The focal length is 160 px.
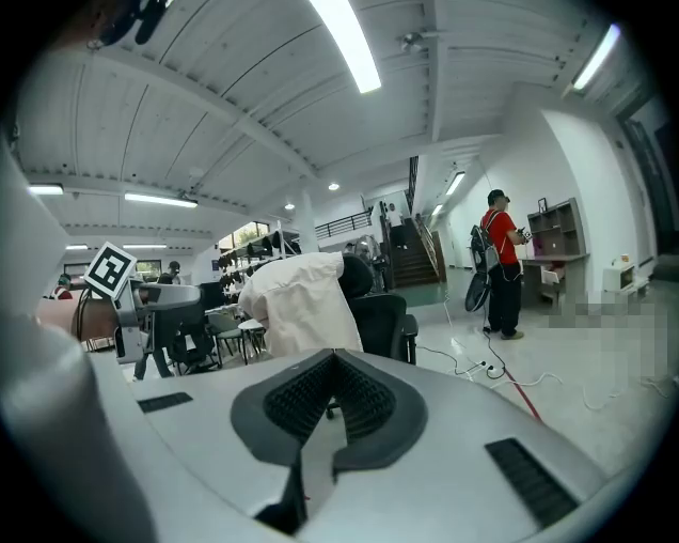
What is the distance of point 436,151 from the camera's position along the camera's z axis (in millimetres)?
2000

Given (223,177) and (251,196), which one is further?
(251,196)

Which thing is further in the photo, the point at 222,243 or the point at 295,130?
the point at 222,243

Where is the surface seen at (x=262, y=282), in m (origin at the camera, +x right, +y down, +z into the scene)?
(-0.180, 0.026, 0.355)

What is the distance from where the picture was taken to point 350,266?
0.491m

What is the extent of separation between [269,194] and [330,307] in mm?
3515

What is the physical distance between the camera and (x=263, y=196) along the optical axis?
3.100 metres

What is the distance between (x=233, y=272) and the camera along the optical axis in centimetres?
288.0

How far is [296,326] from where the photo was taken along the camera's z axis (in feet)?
1.191

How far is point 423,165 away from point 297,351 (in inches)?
147.90

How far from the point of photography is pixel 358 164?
2.338 metres

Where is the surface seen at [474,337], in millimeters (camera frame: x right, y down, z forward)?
(1531, 751, 1450)

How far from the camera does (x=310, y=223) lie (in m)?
2.833

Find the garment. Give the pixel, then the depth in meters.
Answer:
(301, 303), 0.369 meters

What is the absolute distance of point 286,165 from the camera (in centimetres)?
231.1

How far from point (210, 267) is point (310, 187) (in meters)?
4.958

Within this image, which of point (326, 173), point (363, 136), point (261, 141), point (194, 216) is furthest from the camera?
point (194, 216)

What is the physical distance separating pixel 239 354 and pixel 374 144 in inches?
155.34
